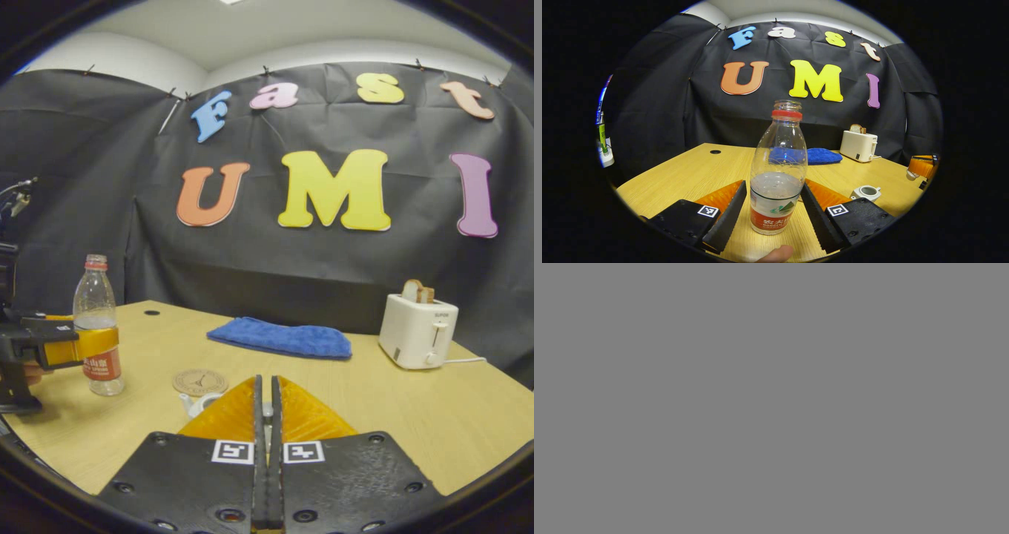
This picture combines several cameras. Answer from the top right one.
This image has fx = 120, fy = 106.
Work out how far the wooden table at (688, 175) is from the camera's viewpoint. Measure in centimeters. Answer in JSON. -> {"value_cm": 25}
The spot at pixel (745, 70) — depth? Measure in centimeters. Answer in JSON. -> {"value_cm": 62}
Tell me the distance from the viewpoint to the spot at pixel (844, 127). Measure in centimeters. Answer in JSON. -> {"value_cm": 65}
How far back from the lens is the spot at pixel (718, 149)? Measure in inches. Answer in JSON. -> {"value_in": 22}
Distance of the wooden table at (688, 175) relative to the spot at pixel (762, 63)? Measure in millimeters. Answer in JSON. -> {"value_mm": 763}
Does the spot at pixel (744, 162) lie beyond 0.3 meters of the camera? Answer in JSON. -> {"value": true}
